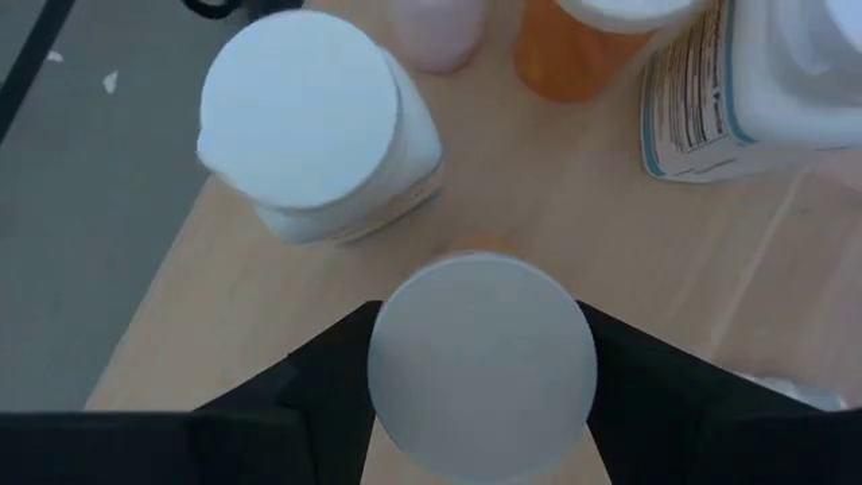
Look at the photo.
From the jaws, how far left or right is the white bottle at x=323, y=128? A rough figure will do.
Answer: Left by 1 inch
vertical offset, wrist-cam image, gripper line to the white bottle at x=323, y=128
A rough figure will do.
Answer: Up by 2 inches
Should you shift left or right to be lined up with the larger labelled bottle at x=754, y=81?
Answer: Right
